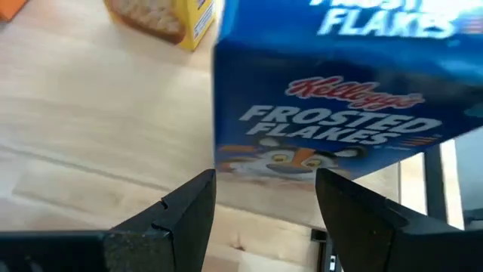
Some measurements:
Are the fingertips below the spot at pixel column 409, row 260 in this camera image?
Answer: No.
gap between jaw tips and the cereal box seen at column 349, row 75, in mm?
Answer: 65 mm.
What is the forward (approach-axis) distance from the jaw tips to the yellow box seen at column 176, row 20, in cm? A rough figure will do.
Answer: 8 cm.
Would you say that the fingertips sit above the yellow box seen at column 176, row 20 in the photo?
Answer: No.
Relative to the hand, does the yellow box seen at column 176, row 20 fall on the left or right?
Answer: Left.
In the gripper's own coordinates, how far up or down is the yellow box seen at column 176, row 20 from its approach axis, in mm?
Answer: 71 mm up.
